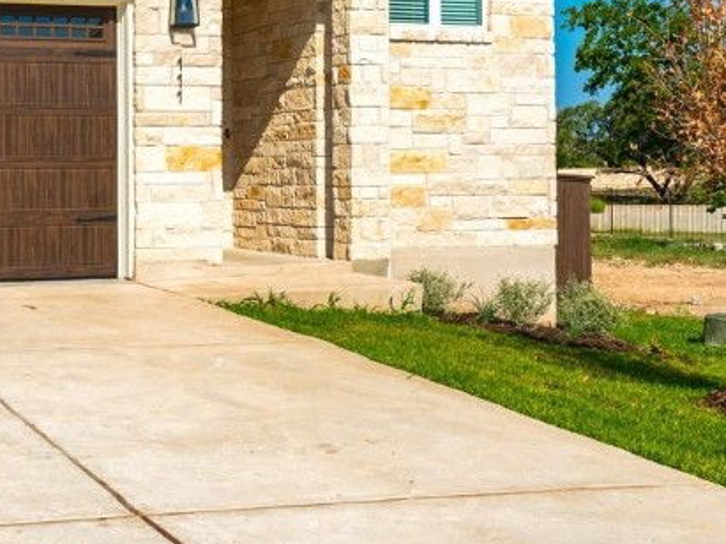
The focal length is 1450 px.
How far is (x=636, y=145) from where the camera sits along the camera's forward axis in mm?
51082

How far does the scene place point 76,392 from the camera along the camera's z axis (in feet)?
26.3

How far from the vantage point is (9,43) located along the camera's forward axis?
13125 millimetres

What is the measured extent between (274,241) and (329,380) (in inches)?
321

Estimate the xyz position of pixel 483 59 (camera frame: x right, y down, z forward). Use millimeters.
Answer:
(1402, -2526, 17433)

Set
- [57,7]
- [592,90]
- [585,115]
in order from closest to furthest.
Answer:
[57,7], [592,90], [585,115]

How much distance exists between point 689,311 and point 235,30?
7.92m

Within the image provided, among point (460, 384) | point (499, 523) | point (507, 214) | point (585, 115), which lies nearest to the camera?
point (499, 523)

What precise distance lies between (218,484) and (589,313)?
975 cm

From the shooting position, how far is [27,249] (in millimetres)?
13306

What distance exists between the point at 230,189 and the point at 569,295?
4.31 m

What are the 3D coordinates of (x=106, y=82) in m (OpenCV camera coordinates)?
(-2.42, -1.80, 13.57)

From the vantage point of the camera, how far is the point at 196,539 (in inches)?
213

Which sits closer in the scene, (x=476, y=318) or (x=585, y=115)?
(x=476, y=318)

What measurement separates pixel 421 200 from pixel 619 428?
901 cm

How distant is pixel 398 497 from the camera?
617 cm

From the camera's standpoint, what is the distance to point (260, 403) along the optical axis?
801 cm

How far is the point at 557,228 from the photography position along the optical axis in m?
18.2

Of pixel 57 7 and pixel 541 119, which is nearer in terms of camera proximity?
pixel 57 7

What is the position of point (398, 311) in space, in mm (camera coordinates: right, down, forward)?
(294, 343, 13179)

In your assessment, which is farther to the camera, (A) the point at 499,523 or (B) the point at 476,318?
(B) the point at 476,318

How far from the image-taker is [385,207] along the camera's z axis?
15752mm

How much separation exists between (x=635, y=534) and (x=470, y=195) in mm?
11544
